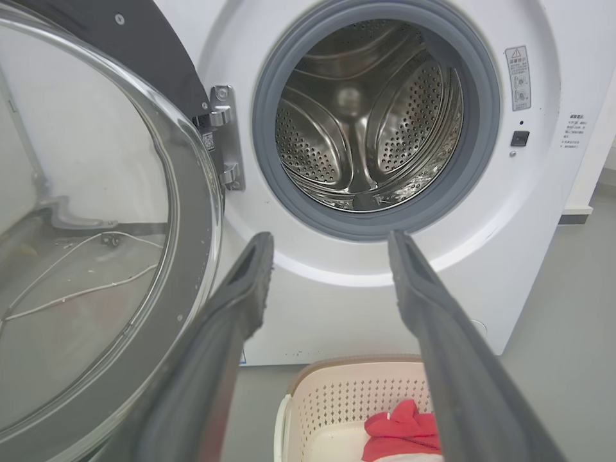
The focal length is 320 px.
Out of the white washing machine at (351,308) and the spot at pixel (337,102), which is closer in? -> the white washing machine at (351,308)
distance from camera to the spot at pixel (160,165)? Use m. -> approximately 0.297 meters
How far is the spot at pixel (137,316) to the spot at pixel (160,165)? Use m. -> approximately 0.152 meters
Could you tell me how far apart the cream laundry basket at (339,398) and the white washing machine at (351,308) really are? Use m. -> approximately 0.149 meters
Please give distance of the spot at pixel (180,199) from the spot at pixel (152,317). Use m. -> approximately 0.129 meters
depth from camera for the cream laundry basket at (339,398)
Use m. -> approximately 0.541 meters
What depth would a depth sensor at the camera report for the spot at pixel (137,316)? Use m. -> approximately 0.330 meters
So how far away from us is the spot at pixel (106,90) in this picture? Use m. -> approximately 0.246 meters
